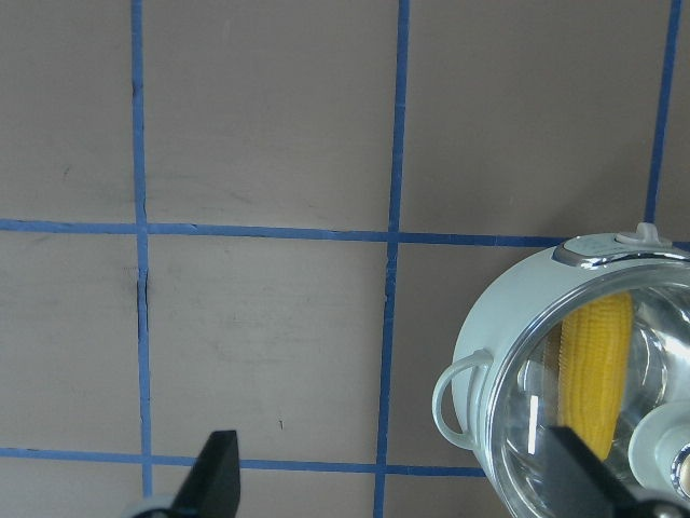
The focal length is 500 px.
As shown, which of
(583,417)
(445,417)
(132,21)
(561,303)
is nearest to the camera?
(561,303)

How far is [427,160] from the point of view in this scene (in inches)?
18.14

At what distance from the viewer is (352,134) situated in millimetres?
458

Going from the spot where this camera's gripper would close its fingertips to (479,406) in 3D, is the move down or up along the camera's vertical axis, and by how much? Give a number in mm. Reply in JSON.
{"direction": "down", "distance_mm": 51}

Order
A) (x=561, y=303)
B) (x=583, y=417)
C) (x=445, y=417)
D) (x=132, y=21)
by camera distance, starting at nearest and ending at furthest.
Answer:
(x=561, y=303)
(x=583, y=417)
(x=132, y=21)
(x=445, y=417)

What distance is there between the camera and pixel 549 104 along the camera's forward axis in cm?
45.2

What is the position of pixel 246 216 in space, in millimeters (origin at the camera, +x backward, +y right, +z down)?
(-470, -97, -39)

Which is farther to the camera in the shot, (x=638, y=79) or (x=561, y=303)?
(x=638, y=79)

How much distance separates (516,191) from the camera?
1.524 ft

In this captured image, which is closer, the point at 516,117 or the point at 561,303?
the point at 561,303

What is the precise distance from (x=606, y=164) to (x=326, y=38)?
0.281m

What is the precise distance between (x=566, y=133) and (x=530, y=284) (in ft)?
0.525

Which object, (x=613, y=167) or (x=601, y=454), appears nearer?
(x=601, y=454)

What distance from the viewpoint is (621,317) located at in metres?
0.383

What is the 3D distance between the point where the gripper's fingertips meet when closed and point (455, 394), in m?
0.284

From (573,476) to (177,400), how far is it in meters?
0.447

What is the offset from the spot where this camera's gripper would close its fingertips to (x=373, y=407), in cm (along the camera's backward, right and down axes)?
(-33.7, 1.2, 9.0)

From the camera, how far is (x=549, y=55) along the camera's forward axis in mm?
446

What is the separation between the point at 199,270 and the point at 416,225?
0.693ft

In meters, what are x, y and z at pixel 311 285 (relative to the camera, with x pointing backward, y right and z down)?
(-0.480, -0.037, 0.026)

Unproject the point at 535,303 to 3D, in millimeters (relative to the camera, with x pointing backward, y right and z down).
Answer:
(-361, 134, 33)

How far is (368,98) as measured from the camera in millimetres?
453

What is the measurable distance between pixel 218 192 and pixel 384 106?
17.3 centimetres

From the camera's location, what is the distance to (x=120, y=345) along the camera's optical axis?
0.491 meters

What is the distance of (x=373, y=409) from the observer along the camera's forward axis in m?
0.498

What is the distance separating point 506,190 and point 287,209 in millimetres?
205

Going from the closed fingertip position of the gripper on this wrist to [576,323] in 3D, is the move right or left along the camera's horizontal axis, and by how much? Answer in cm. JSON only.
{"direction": "right", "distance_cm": 16.8}
